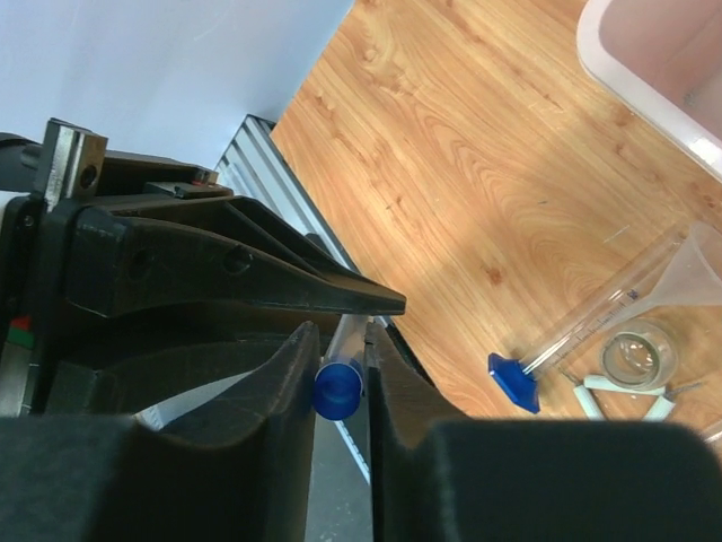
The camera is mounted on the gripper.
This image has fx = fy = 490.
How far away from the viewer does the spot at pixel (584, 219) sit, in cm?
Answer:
About 38.6 cm.
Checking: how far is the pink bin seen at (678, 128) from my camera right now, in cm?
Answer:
About 22.4 cm.
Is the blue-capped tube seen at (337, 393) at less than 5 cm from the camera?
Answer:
No.
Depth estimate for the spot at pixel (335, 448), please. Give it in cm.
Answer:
About 54.6 cm.
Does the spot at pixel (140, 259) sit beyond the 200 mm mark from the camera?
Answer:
No.
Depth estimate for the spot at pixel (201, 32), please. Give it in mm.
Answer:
About 539 mm.
